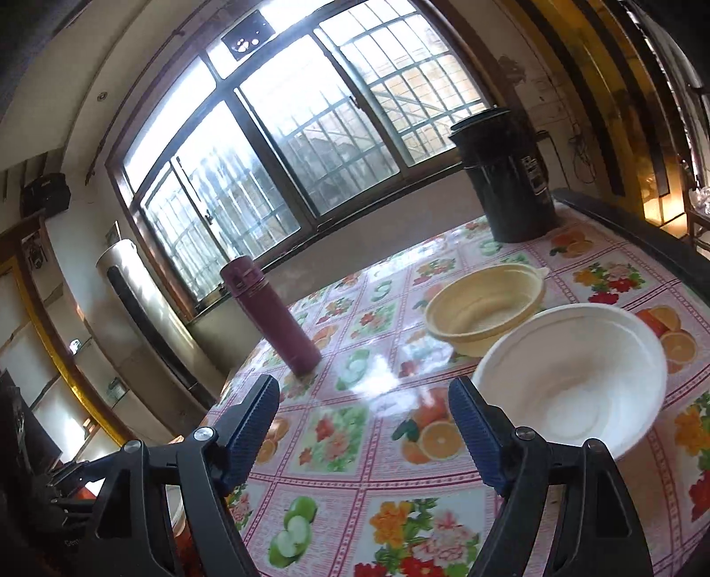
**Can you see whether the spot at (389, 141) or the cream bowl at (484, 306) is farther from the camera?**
spot at (389, 141)

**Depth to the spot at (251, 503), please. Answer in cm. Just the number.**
24.1

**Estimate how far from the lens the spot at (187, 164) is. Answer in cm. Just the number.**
145.6

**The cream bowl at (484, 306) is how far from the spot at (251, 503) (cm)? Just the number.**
38.3

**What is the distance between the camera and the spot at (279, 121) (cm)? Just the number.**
132.5

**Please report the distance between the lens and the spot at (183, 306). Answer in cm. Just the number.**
187.9

